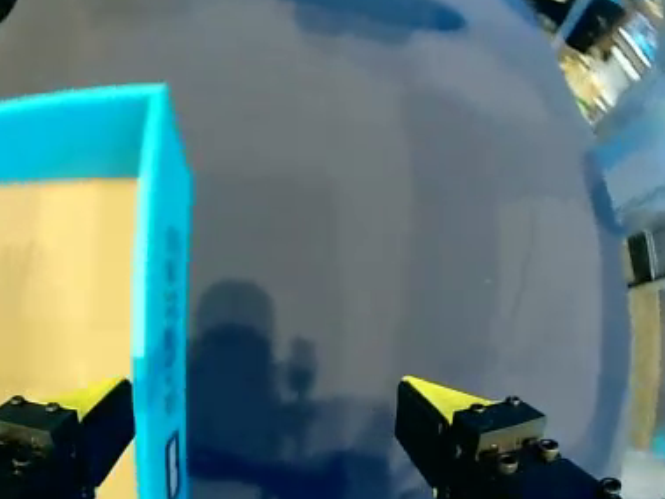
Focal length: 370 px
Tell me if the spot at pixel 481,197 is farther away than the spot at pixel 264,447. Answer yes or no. Yes
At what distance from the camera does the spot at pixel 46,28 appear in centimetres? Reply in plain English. Around 33.9 centimeters.
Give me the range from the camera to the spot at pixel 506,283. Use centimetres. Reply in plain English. 39.9 centimeters.
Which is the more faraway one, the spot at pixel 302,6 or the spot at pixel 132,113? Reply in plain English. The spot at pixel 302,6 is further.
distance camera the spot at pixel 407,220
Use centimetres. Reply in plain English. Close to 38.4 centimeters.
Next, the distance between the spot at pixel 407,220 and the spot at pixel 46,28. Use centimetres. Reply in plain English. It's about 55.3 centimeters.
